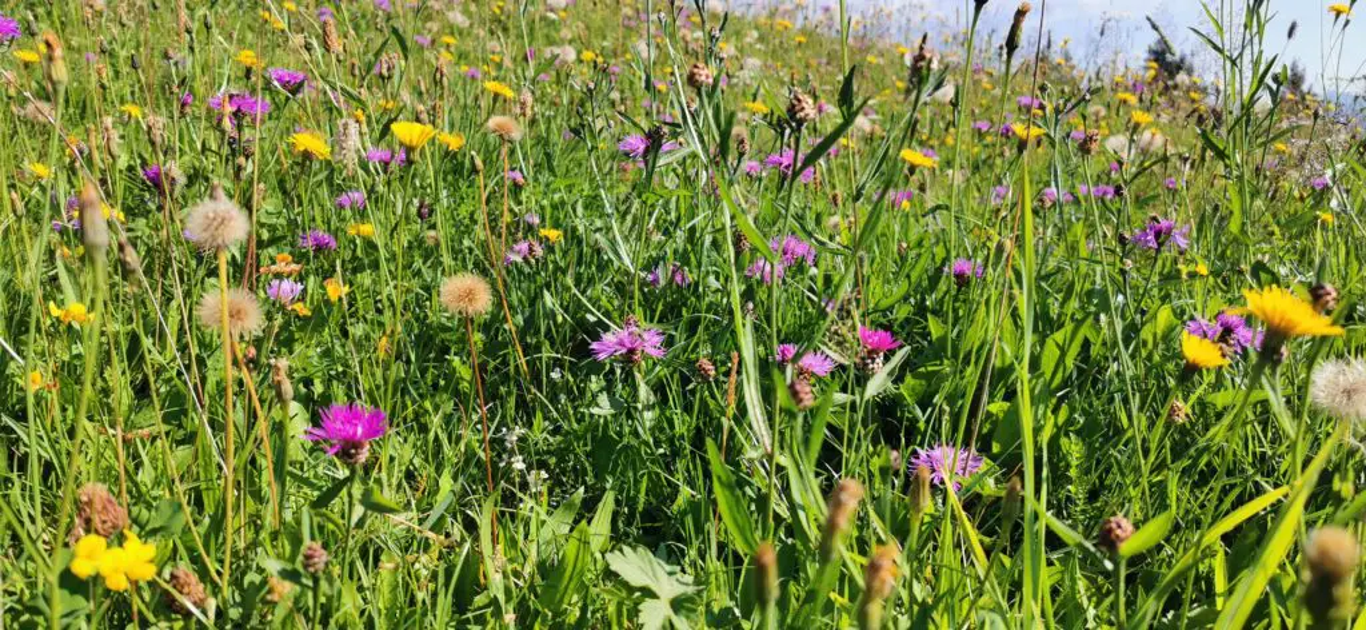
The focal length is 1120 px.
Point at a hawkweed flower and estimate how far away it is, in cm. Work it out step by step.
Pixel: (1286, 318)
Edges: (1243, 296), (1341, 335)
Size in pixels = sqrt((1341 - 1243)**2 + (335 - 296)**2) = 105 px
Actual size ~ 3.4 cm
Depth = focal length * actual size / size in pixels = 1120 * 3.4 / 105 = 36.3 cm
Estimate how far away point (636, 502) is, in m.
0.544
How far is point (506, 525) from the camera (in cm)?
50.4
